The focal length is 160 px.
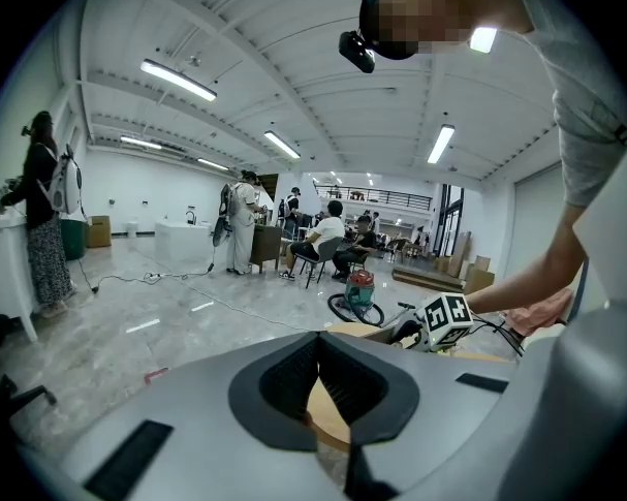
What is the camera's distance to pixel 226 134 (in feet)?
10.108

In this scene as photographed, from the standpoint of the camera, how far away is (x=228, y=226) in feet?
6.837

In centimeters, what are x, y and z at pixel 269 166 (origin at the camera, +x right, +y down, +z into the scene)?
(-156.7, -296.7, 506.0)

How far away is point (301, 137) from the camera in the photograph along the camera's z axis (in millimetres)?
3151

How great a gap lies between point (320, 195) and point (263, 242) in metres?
3.643

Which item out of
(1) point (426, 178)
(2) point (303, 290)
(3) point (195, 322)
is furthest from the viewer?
(1) point (426, 178)

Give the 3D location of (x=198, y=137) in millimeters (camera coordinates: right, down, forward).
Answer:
(-3062, -3042, 3114)

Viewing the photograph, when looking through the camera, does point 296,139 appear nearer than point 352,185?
Yes

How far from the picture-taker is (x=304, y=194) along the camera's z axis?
16.029 ft

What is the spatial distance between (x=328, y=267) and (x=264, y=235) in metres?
1.699

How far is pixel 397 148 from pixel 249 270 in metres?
3.771

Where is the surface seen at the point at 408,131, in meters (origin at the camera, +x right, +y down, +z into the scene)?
(1.682, -2.141, 2.148)

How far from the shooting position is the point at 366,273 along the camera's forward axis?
5.472ft

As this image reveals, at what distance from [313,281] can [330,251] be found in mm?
635

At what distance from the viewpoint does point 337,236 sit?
2003 mm

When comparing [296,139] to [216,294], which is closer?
[216,294]

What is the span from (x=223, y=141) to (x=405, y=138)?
171.10 inches

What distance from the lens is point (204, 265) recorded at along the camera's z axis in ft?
7.324

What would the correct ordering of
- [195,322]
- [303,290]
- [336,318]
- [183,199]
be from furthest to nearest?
1. [183,199]
2. [303,290]
3. [336,318]
4. [195,322]

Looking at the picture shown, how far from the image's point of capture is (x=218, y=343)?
2.870ft

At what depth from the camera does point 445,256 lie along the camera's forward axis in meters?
3.740

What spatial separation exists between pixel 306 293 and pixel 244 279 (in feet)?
2.929

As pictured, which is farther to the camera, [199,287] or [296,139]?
[296,139]
